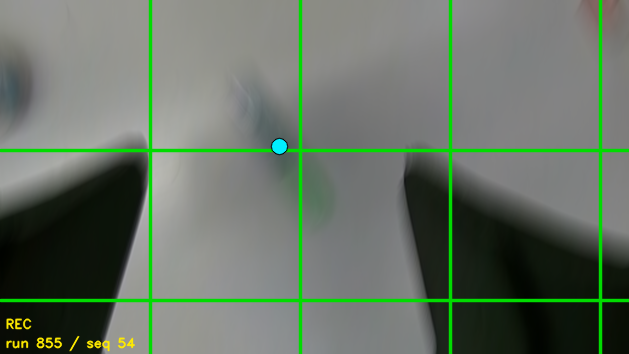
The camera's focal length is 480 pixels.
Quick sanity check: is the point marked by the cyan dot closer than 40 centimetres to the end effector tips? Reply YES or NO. YES
